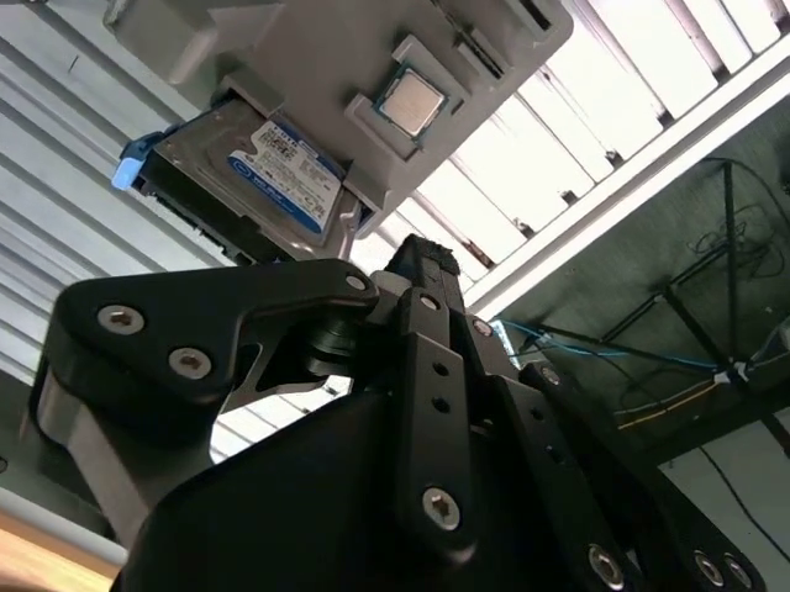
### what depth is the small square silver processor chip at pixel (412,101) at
0.316m

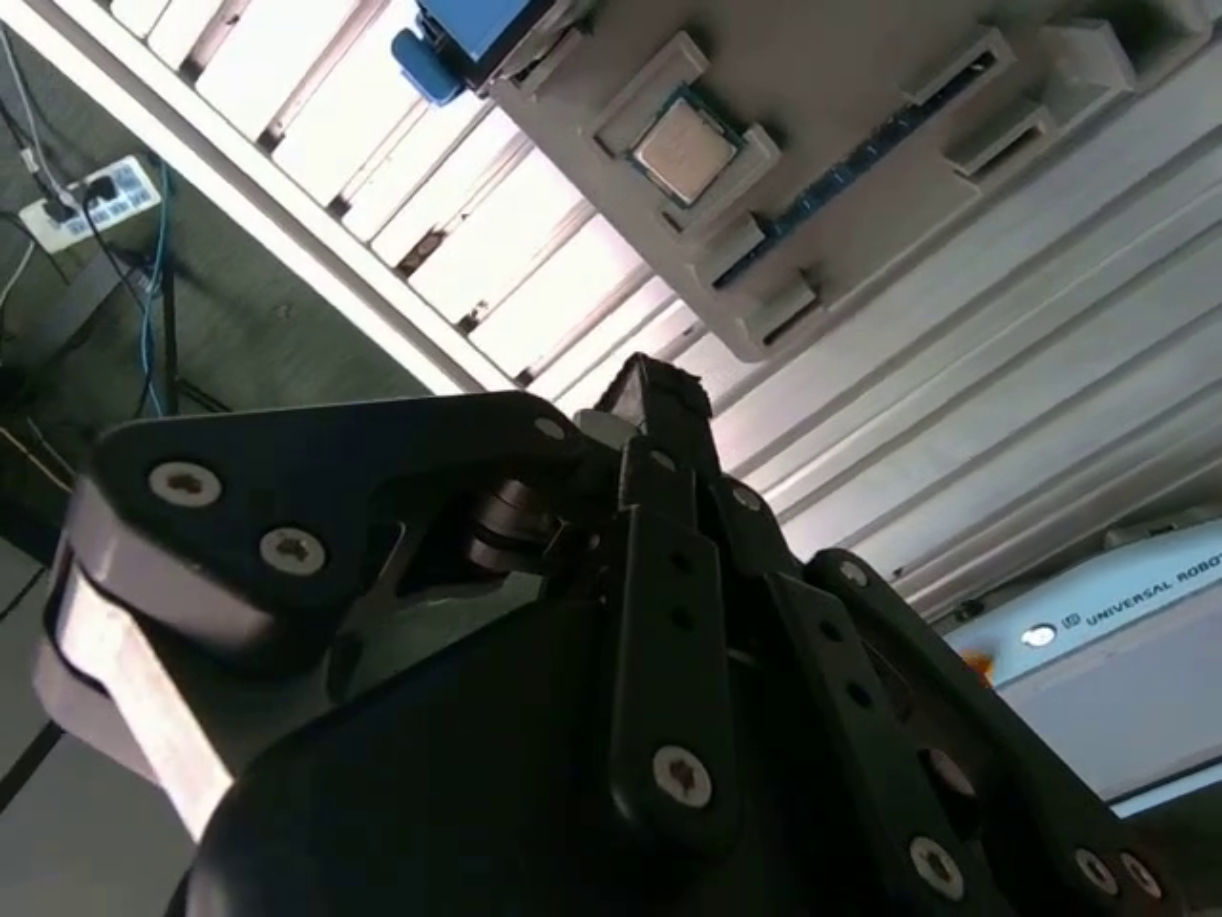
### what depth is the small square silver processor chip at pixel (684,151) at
0.314m

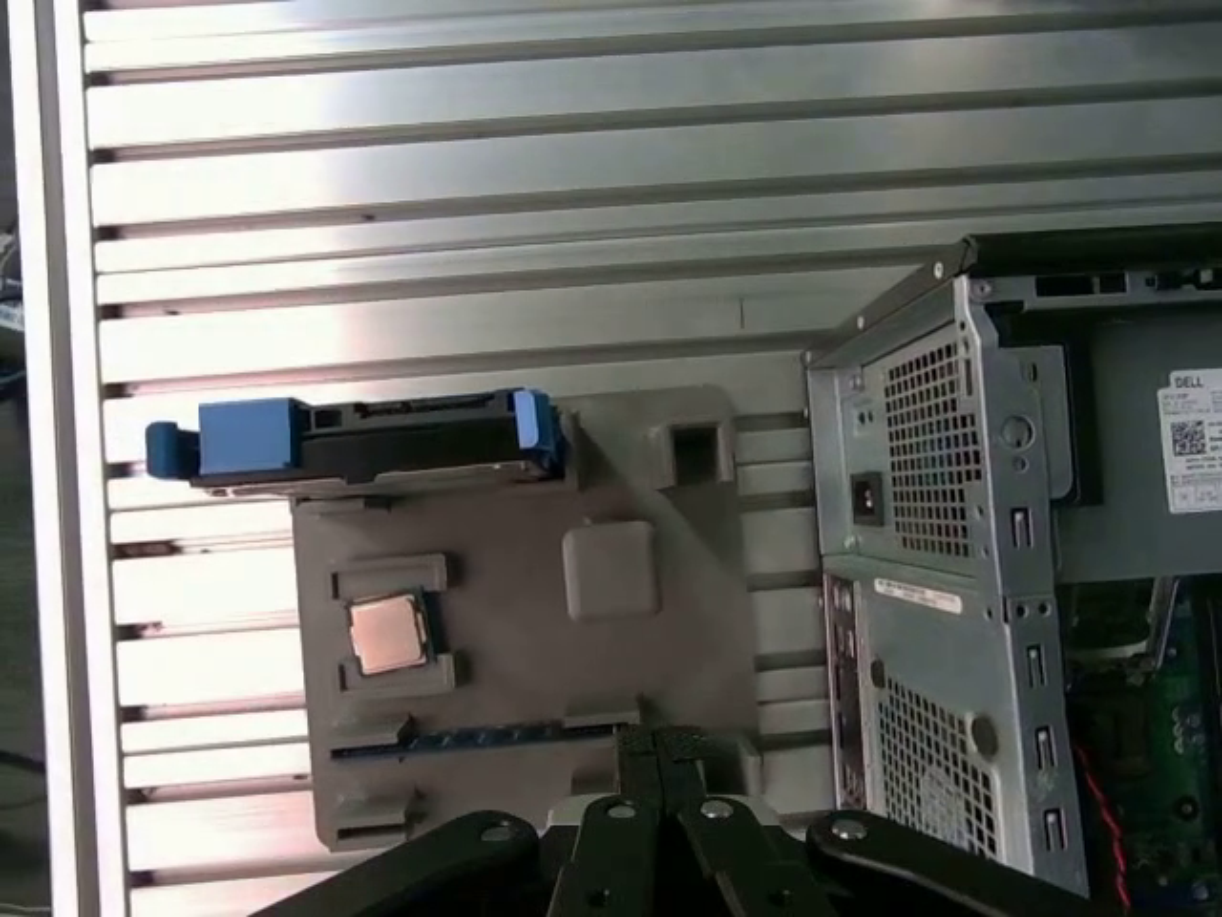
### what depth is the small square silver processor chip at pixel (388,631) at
0.353m

